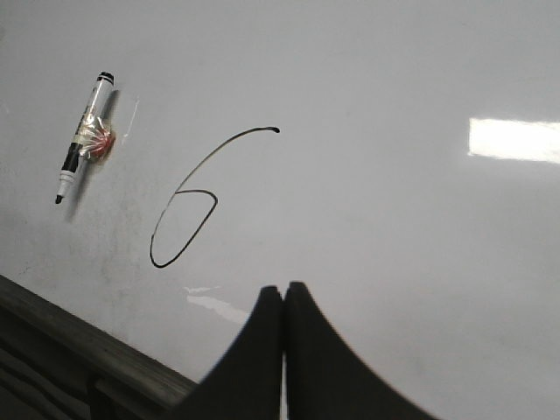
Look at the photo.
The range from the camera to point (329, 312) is 10.2 inches.
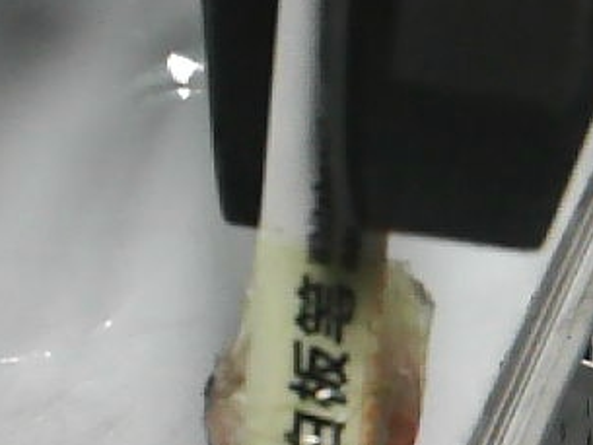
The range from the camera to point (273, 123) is 3.8 inches.
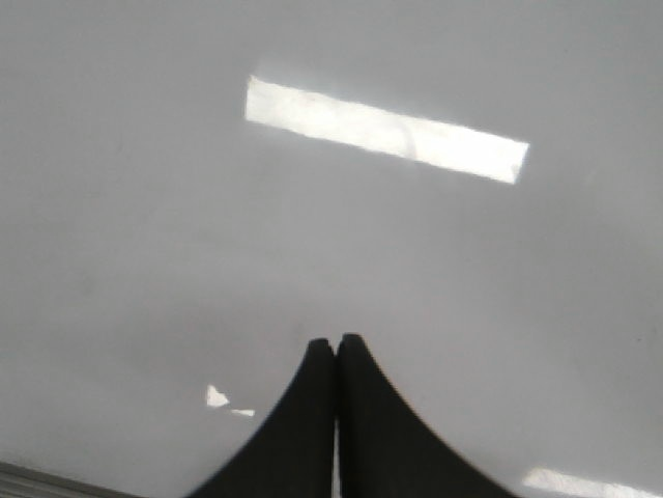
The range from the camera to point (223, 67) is 8.3 inches.
